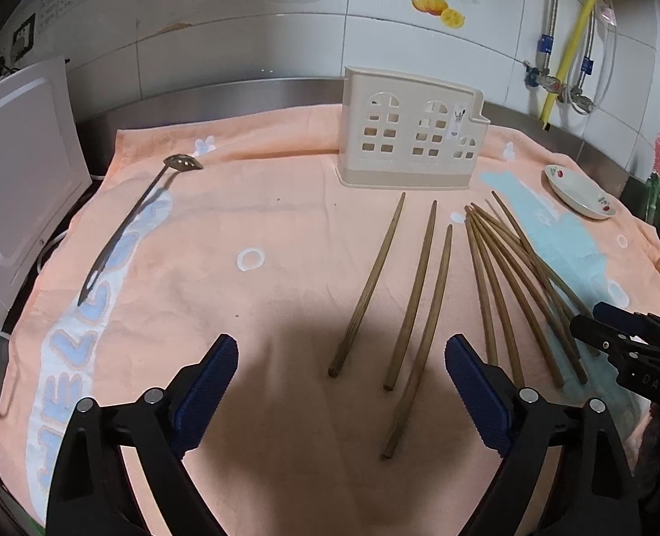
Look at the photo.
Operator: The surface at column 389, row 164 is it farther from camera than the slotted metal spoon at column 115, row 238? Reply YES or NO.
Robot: YES
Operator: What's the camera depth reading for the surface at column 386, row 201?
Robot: 31.0cm
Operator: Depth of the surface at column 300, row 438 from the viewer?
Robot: 13.7cm
